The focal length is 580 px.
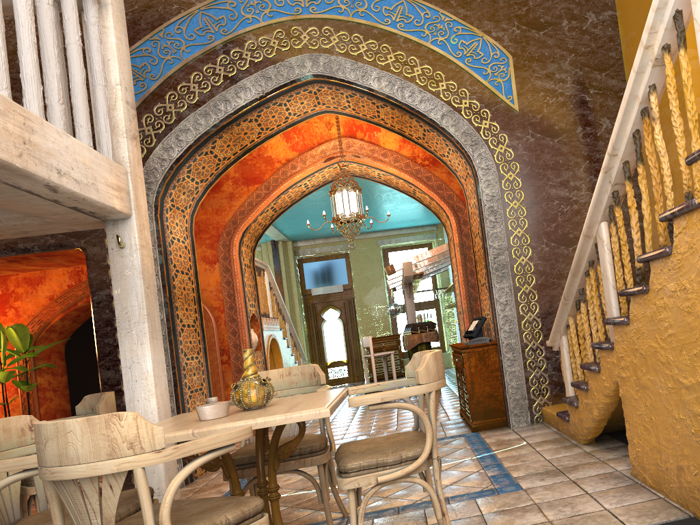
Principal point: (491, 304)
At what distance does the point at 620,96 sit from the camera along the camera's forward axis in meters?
7.32

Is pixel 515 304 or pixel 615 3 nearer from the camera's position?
pixel 515 304

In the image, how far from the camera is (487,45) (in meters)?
7.08

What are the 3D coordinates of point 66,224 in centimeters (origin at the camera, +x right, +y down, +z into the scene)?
(-315, -59, 431)

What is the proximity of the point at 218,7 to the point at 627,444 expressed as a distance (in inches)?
257

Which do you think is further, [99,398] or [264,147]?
[264,147]

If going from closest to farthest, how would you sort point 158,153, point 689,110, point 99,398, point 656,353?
point 689,110
point 656,353
point 99,398
point 158,153

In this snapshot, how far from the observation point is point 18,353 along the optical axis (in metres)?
8.75

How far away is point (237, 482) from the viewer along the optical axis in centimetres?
316

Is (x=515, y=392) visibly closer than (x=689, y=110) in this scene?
No

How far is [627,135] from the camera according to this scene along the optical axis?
148 inches

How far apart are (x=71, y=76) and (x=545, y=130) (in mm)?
4786

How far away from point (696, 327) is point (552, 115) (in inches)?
187

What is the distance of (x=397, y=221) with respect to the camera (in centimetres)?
1643

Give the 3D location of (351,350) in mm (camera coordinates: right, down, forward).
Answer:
(-4177, 1390, 17550)

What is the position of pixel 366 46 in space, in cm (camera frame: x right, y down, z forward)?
(-152, -304, 685)

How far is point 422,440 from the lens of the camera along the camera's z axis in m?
3.38

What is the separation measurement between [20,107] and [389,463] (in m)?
2.81

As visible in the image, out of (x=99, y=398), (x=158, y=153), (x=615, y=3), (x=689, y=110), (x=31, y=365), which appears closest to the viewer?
(x=689, y=110)

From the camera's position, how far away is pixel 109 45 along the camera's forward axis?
14.5 feet

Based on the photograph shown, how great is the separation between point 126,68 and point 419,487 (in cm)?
412

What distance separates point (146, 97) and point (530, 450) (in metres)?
5.70

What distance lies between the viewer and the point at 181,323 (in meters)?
6.72
